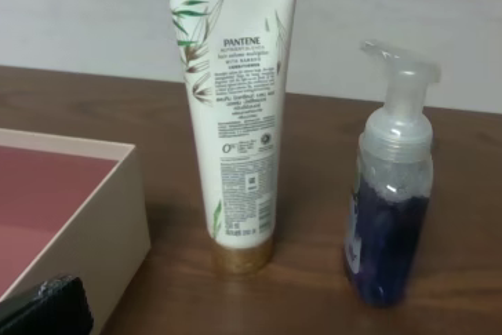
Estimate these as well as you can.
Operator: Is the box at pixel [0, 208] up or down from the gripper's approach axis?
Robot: down
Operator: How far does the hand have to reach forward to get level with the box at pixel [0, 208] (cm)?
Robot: 22.6cm
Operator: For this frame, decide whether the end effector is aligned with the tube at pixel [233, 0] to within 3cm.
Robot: no
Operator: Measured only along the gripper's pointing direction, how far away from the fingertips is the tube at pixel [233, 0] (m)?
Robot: 0.178m
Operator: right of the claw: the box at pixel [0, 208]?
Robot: no
